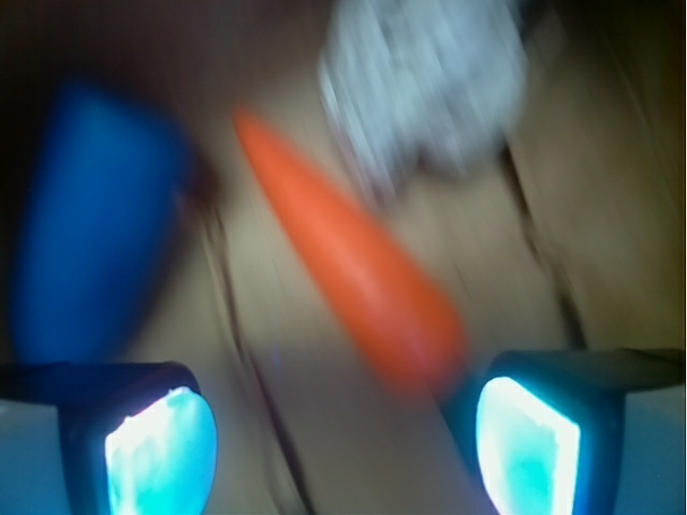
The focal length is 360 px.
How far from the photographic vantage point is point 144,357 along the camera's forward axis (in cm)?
12.0

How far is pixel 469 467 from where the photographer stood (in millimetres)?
115

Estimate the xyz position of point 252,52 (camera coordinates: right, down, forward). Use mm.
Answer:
(-24, -70, 114)

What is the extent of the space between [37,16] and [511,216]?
0.623ft

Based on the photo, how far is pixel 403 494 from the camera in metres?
0.116

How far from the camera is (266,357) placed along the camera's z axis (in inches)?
4.67

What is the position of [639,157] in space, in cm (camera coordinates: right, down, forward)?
(10.4, -3.5, 10.8)

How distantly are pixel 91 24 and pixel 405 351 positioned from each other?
0.512 ft

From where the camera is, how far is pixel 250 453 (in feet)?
0.384

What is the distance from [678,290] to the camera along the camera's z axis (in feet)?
0.359

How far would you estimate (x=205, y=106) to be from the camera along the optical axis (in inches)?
4.60

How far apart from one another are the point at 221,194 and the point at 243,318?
0.042 metres

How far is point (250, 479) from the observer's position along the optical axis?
0.382 ft

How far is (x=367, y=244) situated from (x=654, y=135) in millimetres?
104

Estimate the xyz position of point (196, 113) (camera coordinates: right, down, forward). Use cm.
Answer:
(-4.4, -5.1, 11.7)

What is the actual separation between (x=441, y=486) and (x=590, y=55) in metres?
0.150

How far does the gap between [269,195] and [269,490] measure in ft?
0.321

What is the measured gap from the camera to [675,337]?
110 millimetres
